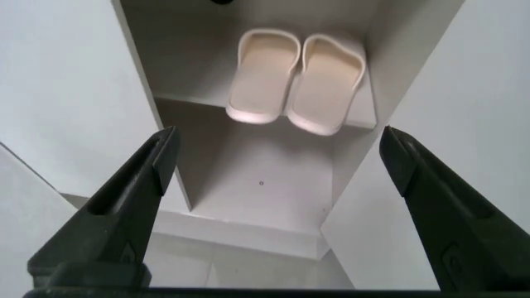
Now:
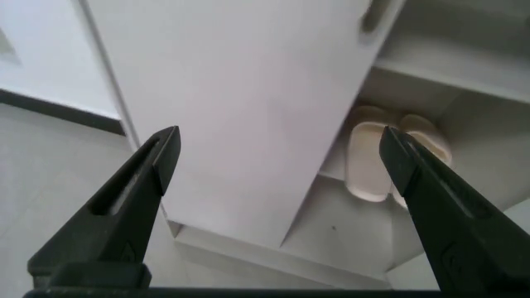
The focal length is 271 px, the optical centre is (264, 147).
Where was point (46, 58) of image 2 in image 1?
out of view
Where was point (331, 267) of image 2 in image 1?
[254, 227]
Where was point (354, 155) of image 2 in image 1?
[240, 74]
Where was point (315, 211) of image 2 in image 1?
[240, 166]
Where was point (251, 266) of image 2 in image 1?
[175, 239]
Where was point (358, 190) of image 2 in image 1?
[240, 112]
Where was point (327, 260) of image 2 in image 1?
[249, 219]
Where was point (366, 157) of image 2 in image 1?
[256, 75]
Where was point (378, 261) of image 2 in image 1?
[312, 214]
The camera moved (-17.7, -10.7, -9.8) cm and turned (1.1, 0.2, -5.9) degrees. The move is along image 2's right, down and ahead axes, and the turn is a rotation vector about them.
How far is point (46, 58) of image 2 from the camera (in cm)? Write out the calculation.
Match in image 1: out of view, so can't triangulate
Depth by eye ~ 59.8 cm
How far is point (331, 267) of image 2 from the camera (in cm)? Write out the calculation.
Match in image 1: (254, 227)
Lens distortion: small
Corrected for the turn = (254, 227) rotated by (-1.1, -0.2, 5.9) degrees = (245, 231)
Shift in x = 245 - 331 = -86 px
Pixels from centre = 245 - 264 = -19 px
Depth = (focal length * move right - pixels from centre * move ahead) / shift = (271 * (-17.7) - (-19) * (-9.8)) / (-86) = (-4796.7 - 186.2) / (-86) = -4982.9 / (-86) = 57.9 cm
